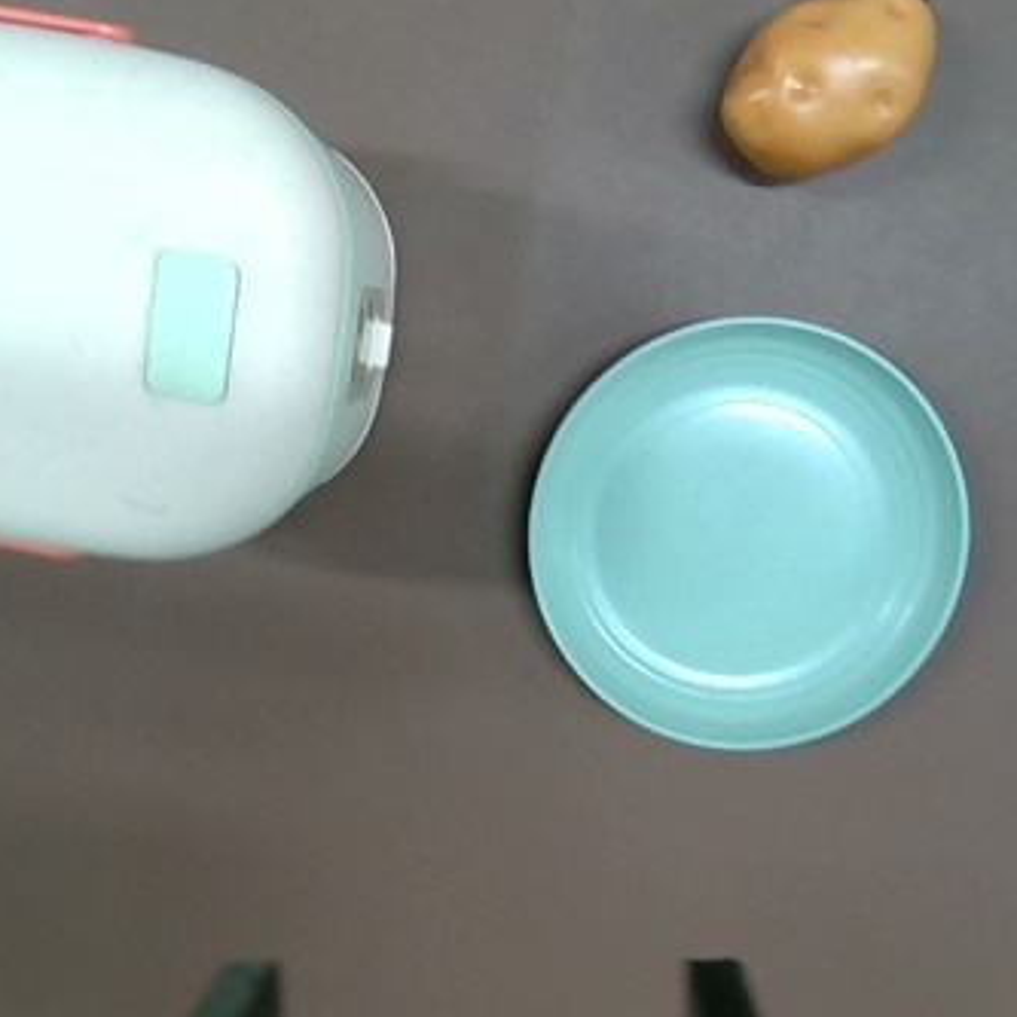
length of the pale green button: 4 cm.
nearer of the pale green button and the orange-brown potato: The pale green button.
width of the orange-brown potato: 9 cm.
